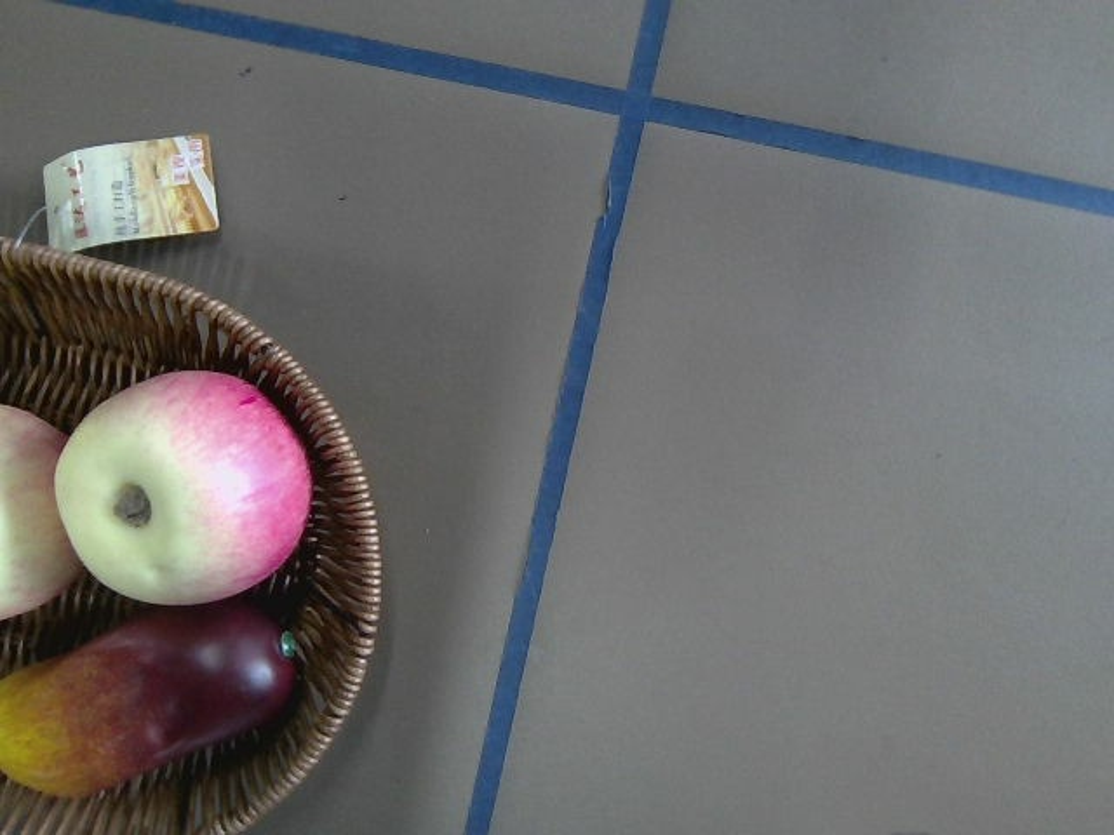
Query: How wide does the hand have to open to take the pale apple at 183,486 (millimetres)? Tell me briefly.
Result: The pale apple at 183,486 measures 79 millimeters across.
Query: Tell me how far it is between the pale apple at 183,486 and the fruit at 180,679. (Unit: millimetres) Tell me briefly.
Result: From the pale apple at 183,486 to the fruit at 180,679 it is 73 millimeters.
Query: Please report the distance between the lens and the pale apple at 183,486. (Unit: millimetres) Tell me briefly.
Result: The pale apple at 183,486 lies at roughly 256 millimeters from the camera.
